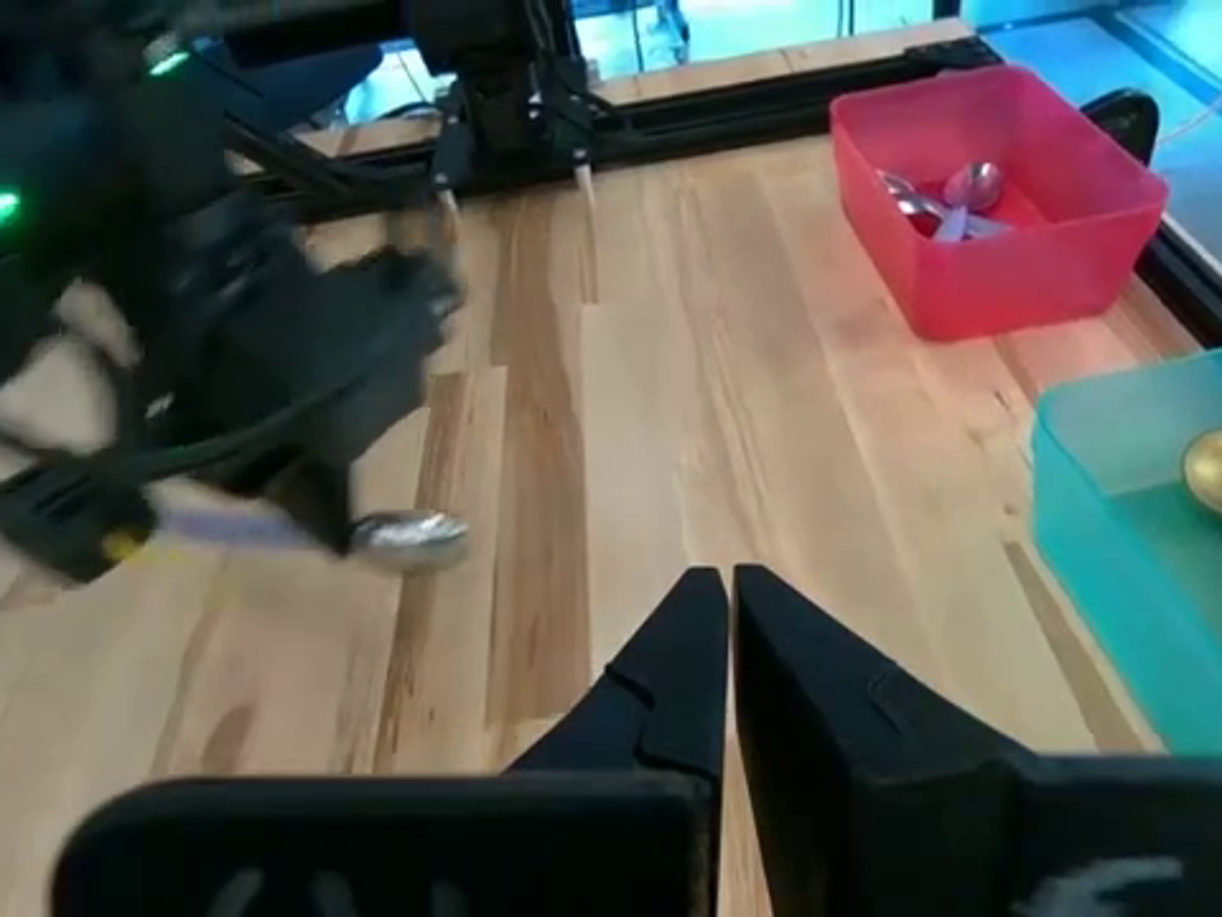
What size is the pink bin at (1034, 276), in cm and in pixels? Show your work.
Actual size ≈ 15.5 cm
Opposite edges: (852, 226), (1148, 171)
Apparent size = √((1148 − 852)² + (226 − 171)²) = 301 px
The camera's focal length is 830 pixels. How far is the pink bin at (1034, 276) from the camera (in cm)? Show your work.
Distance = focal length × actual size / apparent size = 830 × 15.5 / 301 = 42.7 cm
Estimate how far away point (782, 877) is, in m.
0.079
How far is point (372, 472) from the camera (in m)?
0.441
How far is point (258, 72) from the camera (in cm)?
94.2
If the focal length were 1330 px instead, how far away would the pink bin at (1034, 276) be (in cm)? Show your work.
Distance = focal length × actual size / apparent size = 1330 × 15.5 / 301 = 68.5 cm
